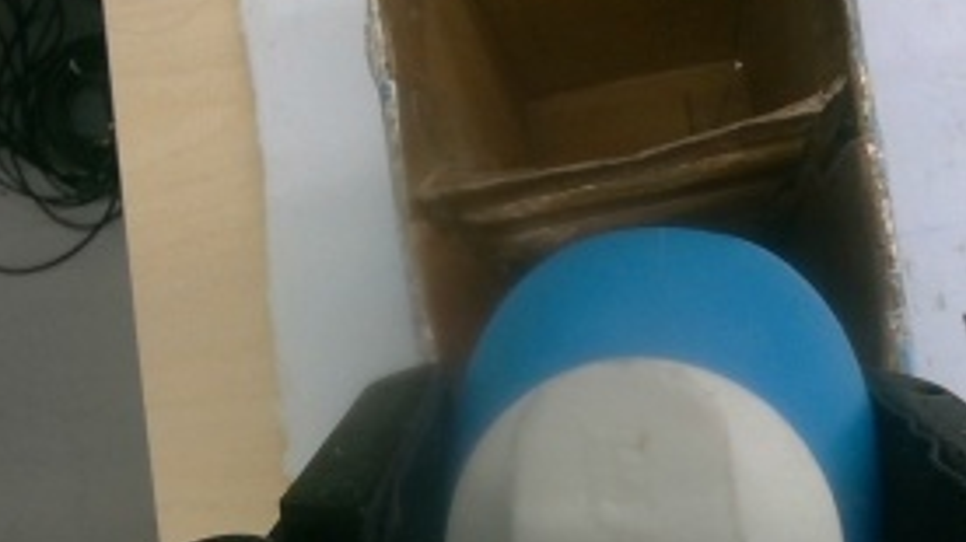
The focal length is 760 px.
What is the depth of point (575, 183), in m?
0.186
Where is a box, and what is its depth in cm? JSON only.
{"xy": [621, 85], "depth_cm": 32.8}
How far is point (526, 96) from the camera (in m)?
0.324
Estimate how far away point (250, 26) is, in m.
0.365
